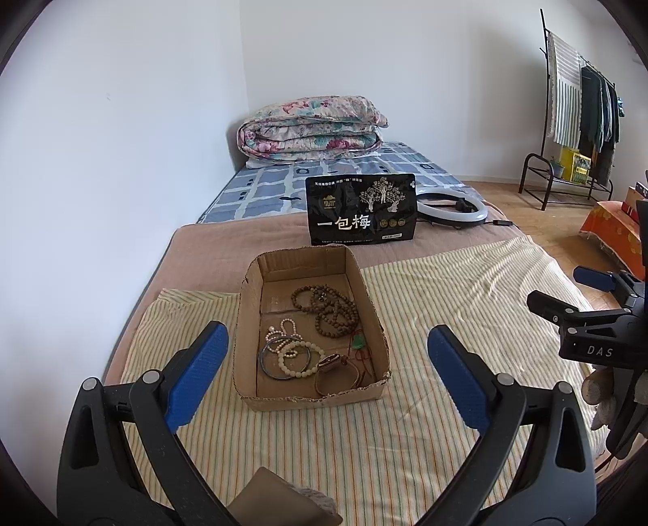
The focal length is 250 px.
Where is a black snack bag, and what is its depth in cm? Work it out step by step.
Location: (363, 209)
Opposite edges: (307, 211), (417, 207)
Size in the image = sqrt((417 - 307)**2 + (211 - 207)**2) = 110 px
Physical size ~ 23.7 cm
Distance = focal length * physical size / size in the image = 250 * 23.7 / 110 = 53.9 cm
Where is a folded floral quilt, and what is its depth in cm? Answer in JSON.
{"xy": [311, 129], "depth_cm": 110.2}
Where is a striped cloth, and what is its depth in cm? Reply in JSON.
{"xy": [426, 292], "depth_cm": 41.0}
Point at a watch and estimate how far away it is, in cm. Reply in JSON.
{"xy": [331, 361], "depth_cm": 28.7}
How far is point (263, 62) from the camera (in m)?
1.225
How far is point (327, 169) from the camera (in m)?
1.052
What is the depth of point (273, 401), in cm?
22.0
